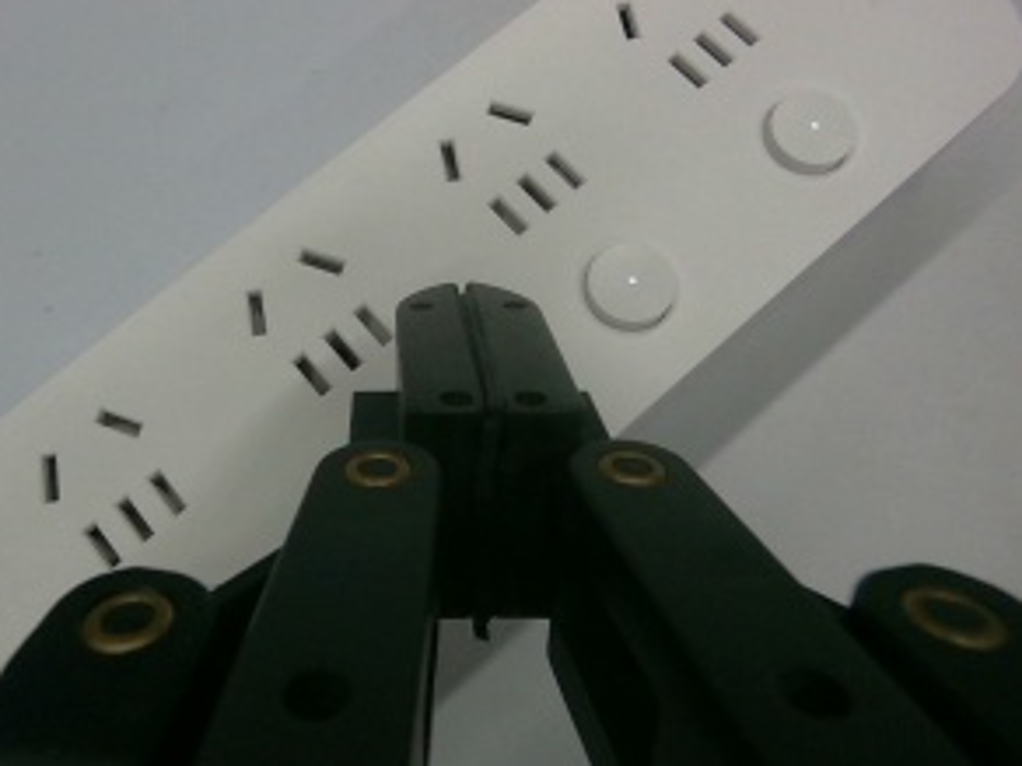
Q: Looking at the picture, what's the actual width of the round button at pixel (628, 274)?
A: 1.4 cm
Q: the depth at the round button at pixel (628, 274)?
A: 12.2 cm
